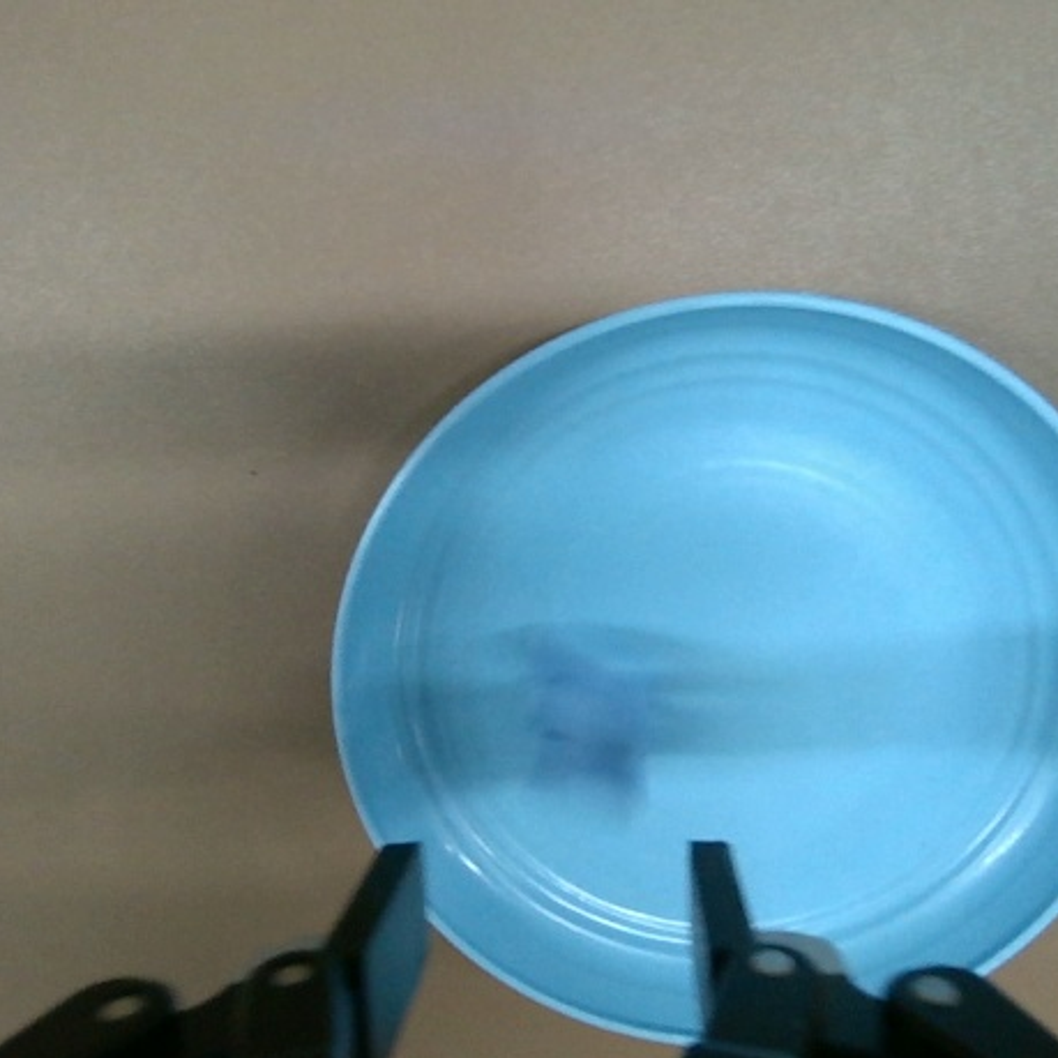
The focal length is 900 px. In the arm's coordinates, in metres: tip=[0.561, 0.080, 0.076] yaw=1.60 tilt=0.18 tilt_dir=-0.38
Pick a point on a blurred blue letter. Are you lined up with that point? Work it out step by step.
Blurred blue letter: at (588, 718)
Spot straight below the gripper: (589, 706)
Offset right in the picture ≈ 0.000 m
Offset up in the picture ≈ -0.003 m
Picture right, in the arm's axes = (cos(yaw), sin(yaw)) = (cos(1.60), sin(1.60)) = (-0.029, 1.000)
Picture up, in the arm's axes = (-sin(yaw), cos(yaw)) = (-1.000, -0.029)
Move = offset right × picture right + offset up × picture up = 0.000 × (-0.029, 1.000) + (-0.003) × (-1.000, -0.029) = (0.003, 0.000) m
Goal = tip + move = (0.561, 0.080) + (0.003, 0.000) = (0.564, 0.080) m
Distance to move = √(0.003² + 0.000²) = 0.003 m
Lined up (within 0.02 m)? 0.003 < 0.02, so yes
